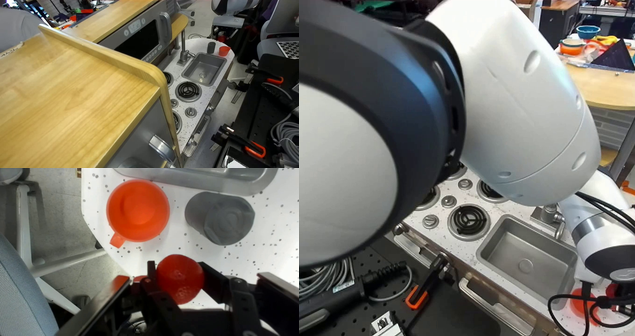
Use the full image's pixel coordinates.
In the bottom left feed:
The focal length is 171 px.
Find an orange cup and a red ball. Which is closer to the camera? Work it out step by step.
Orange cup: at (140, 210), depth ≈ 19.3 cm
Red ball: at (179, 280), depth ≈ 13.3 cm
Comparison: 13.3 < 19.3
Closer: red ball
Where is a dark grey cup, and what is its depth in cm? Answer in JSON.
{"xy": [224, 218], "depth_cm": 14.3}
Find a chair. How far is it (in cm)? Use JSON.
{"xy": [20, 289], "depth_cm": 35.2}
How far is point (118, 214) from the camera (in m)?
0.18
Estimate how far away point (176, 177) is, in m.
0.18
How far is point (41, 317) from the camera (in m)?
0.39
